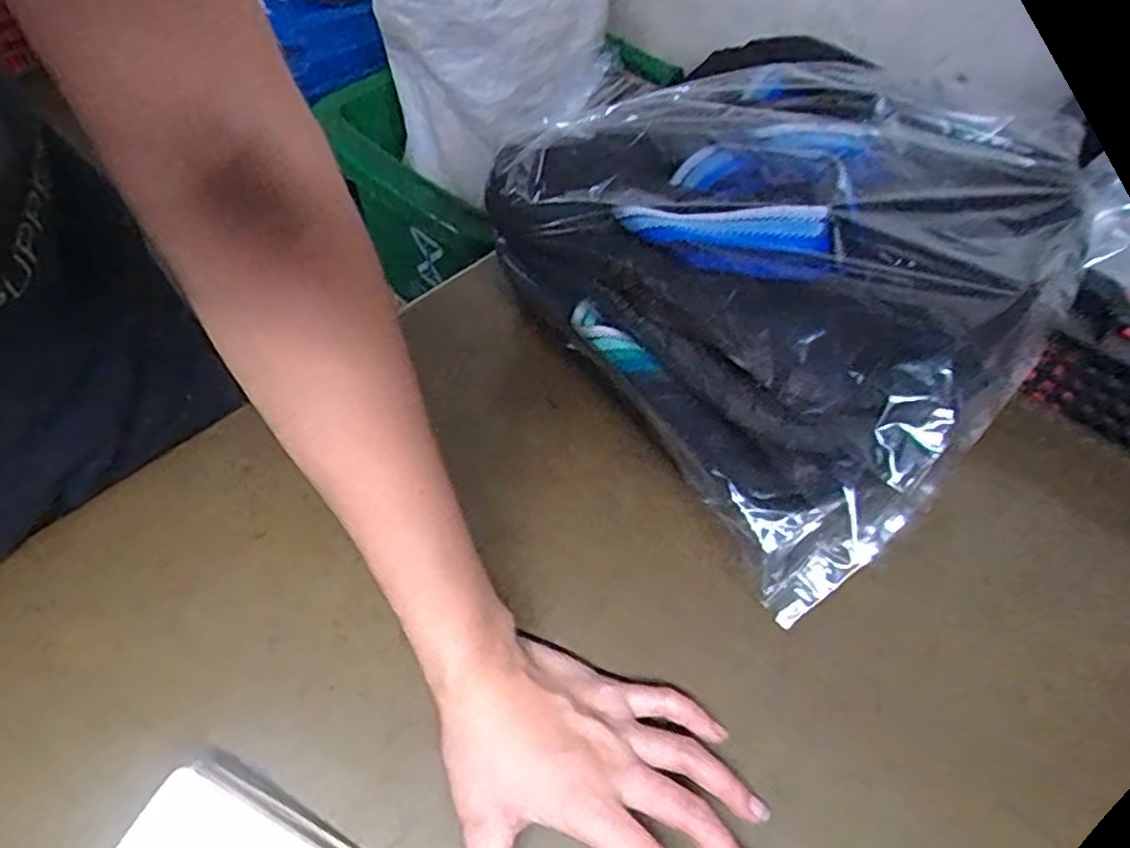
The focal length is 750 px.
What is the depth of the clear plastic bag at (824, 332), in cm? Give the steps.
Edge pixels: (538, 133), (878, 557)
True size ~ 29.0 cm
Size in pixels = sqrt((878 - 538)**2 + (557 - 133)**2) = 543 px
Distance from the camera = focal length * true size / size in pixels = 750 * 29.0 / 543 = 40.1 cm
